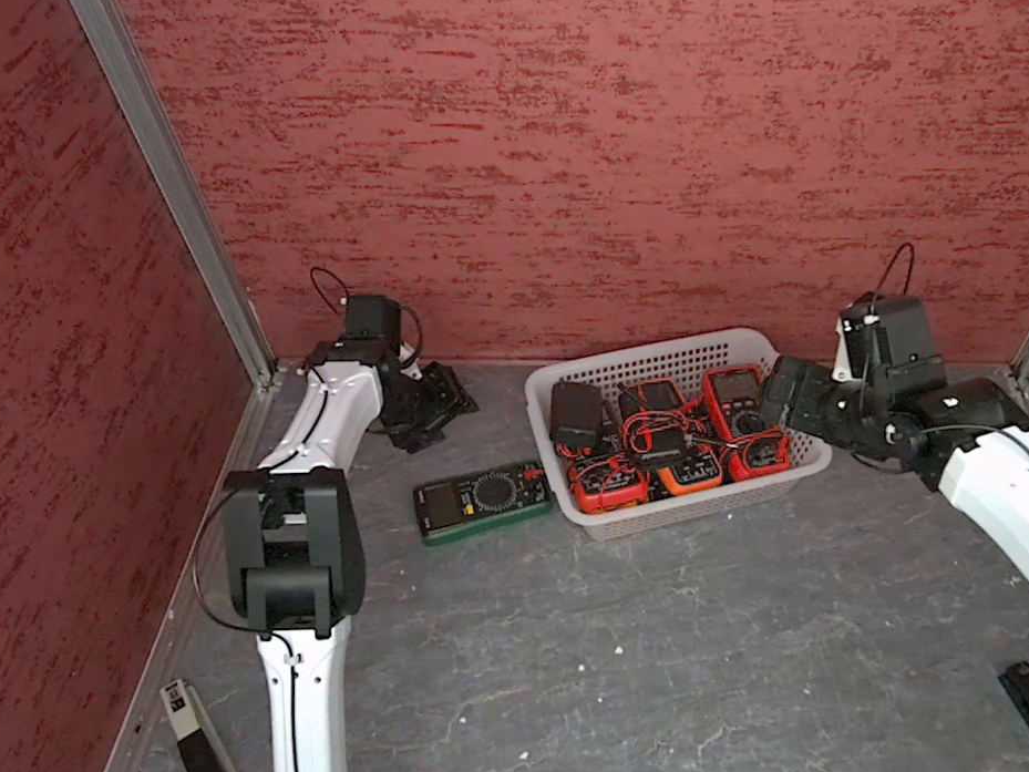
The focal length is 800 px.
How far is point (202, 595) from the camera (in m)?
1.006
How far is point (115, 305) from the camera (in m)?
0.906
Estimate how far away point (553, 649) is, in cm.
94.2
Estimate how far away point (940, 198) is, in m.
1.048
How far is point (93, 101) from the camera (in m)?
0.871
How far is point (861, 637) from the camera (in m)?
0.956
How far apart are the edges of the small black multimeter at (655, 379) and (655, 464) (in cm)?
12.6
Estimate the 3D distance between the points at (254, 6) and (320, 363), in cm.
41.1
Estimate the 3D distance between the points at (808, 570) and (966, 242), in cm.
50.4
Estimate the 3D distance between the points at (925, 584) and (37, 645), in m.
0.976
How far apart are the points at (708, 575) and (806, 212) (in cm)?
49.4
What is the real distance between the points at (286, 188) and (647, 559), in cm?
66.7
